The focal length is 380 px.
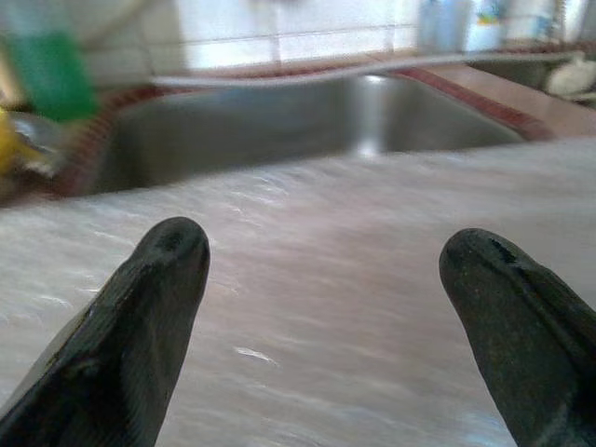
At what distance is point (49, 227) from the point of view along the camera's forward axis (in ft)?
0.643

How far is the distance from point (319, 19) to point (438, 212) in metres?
0.487

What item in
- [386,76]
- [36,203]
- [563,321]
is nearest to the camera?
[563,321]

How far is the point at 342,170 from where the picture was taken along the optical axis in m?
0.234

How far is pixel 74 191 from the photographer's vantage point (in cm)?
27.6

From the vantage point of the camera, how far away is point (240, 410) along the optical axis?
11.6 cm

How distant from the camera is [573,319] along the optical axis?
0.208ft

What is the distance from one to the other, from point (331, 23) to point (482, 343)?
59.8 centimetres

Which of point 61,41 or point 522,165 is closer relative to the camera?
point 522,165

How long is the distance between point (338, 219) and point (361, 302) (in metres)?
0.057

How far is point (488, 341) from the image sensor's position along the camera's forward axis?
8.1 centimetres

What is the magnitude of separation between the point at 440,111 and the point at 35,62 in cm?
44.1

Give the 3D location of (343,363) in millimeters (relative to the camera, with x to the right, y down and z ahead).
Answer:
(14, 48, 126)

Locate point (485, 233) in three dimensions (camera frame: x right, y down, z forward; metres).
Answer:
(0.047, 0.003, 0.095)

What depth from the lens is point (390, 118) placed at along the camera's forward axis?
55.7 centimetres

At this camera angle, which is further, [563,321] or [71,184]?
[71,184]

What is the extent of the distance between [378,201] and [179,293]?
14.3 centimetres

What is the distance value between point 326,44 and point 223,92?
203 millimetres

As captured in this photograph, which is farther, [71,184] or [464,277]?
[71,184]

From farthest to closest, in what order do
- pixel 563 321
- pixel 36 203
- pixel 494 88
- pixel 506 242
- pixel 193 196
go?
pixel 494 88 > pixel 36 203 > pixel 193 196 > pixel 506 242 > pixel 563 321

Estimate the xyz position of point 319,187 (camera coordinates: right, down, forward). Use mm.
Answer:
(10, -20, 219)

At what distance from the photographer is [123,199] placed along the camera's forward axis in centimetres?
21.7

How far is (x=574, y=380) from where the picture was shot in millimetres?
59
